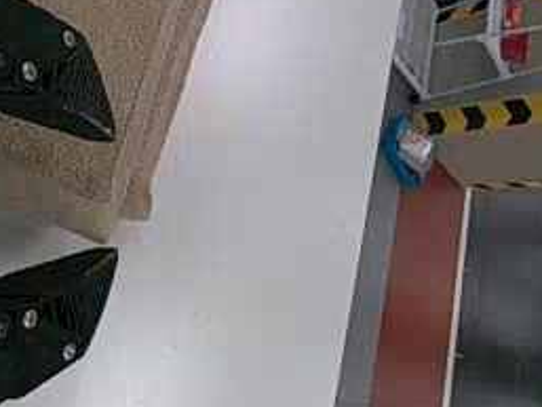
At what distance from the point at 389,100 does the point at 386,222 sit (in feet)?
1.880

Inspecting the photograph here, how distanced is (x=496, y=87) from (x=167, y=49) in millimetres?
2167

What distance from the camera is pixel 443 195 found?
262.1 centimetres

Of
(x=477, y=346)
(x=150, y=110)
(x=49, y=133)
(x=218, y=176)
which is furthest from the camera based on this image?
(x=477, y=346)

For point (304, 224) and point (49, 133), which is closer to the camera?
point (49, 133)

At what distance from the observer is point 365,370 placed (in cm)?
192.8

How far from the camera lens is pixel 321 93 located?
0.361 metres

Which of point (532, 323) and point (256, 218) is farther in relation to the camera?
point (532, 323)

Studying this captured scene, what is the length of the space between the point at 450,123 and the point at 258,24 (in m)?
2.107

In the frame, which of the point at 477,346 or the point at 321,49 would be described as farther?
the point at 477,346

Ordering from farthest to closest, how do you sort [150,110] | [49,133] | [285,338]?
[285,338] > [150,110] > [49,133]

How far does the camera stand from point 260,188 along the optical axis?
306mm

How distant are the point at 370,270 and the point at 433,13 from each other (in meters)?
1.400

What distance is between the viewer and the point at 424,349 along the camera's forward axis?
7.823 feet

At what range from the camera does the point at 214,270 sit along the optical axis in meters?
0.275

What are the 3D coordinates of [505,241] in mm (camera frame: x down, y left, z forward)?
(295, -1826, 3541)

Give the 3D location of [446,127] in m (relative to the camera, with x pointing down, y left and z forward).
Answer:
(-0.374, -0.859, 2.223)

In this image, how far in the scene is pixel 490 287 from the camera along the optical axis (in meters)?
3.234

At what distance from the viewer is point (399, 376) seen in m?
2.158

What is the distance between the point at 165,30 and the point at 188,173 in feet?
0.256

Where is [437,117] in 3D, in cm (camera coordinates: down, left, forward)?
(-42.7, -82.1, 223.1)

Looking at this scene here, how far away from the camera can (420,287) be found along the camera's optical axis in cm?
235.8

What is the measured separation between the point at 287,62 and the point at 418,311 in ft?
7.332
